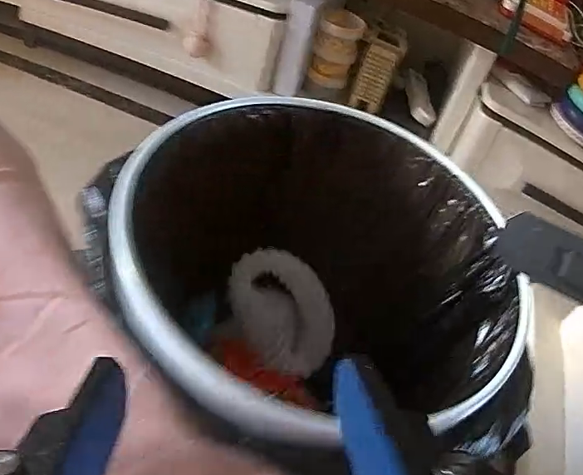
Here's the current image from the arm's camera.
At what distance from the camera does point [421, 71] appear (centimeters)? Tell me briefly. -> About 122.1 cm from the camera.
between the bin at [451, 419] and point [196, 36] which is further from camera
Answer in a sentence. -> Point [196, 36], it's more distant.
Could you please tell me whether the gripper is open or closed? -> The gripper appears to be open, with its two fingers spread apart.
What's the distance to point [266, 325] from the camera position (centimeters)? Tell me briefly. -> Maybe 31.2 cm.
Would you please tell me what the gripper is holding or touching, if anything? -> The gripper doesn't appear to be holding anything between its fingers.
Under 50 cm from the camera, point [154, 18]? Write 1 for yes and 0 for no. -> 0
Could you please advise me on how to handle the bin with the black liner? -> Hold it steadily by its rim and keep it upright, taking care not to tear the liner or spill what's inside.
